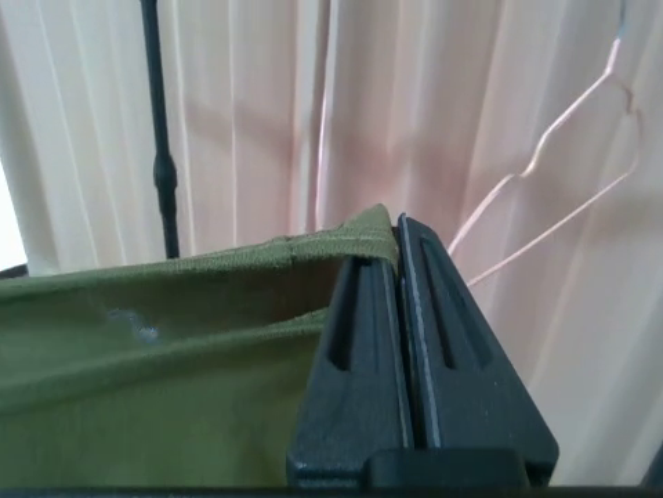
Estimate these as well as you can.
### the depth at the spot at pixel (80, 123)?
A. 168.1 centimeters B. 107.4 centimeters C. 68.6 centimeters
B.

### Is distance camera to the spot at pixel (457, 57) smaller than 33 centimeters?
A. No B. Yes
A.

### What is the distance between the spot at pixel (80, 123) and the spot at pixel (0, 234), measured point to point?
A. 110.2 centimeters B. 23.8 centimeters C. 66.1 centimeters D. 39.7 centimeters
C.

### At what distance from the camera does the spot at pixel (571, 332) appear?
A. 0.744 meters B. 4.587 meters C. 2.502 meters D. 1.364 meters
A.

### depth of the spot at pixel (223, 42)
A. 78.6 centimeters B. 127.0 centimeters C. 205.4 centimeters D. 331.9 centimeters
A.

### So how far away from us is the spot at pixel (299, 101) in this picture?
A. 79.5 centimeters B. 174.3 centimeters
A.

